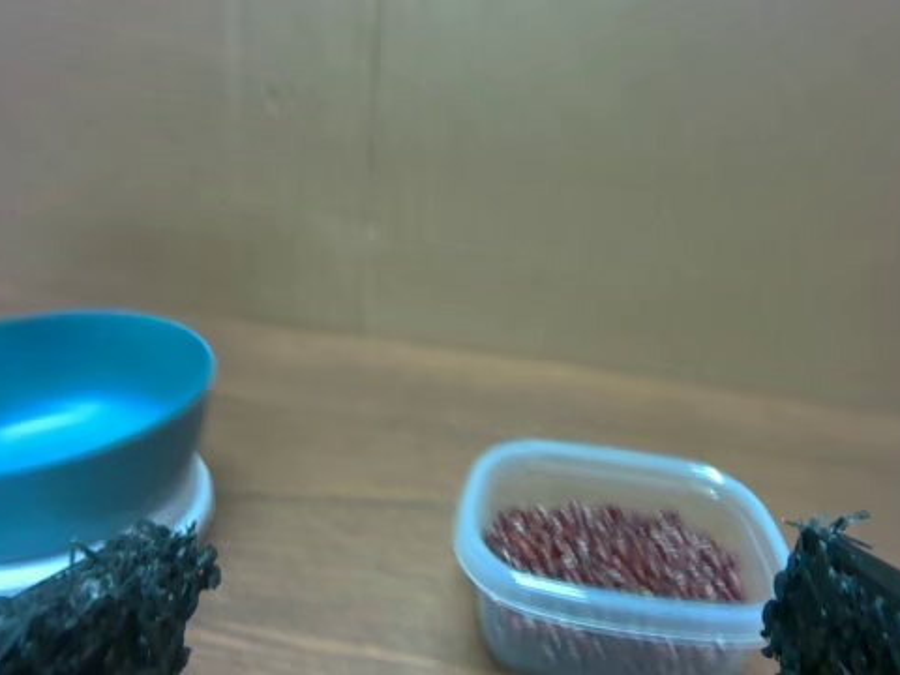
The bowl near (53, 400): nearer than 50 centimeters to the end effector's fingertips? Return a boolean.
True
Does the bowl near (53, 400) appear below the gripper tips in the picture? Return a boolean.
False
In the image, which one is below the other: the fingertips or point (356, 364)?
The fingertips
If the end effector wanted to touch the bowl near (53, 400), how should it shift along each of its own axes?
Left 27.1 centimeters, down 11.8 centimeters, forward 24.4 centimeters
